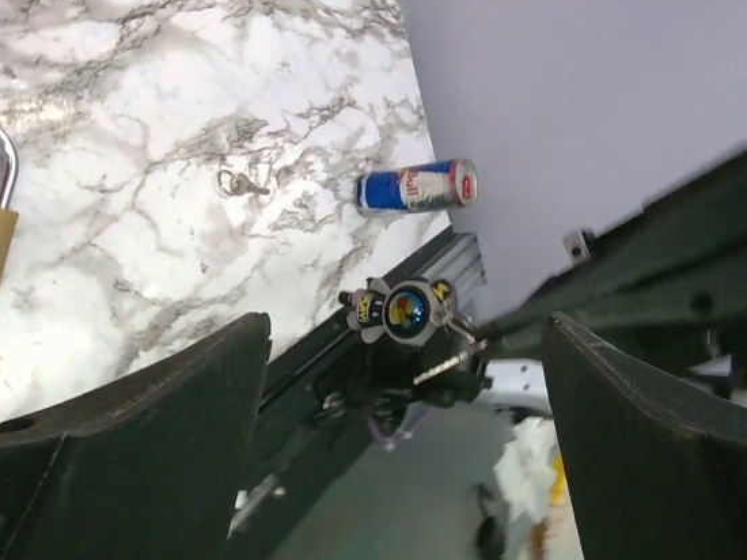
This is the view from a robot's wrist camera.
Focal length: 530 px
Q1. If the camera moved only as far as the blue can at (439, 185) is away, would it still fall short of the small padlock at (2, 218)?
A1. No.

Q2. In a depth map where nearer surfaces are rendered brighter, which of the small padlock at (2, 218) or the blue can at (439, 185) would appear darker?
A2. The blue can.

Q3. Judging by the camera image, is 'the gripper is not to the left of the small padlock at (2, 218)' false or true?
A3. True.

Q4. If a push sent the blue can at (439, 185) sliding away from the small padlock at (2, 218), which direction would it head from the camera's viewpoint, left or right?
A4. Right.

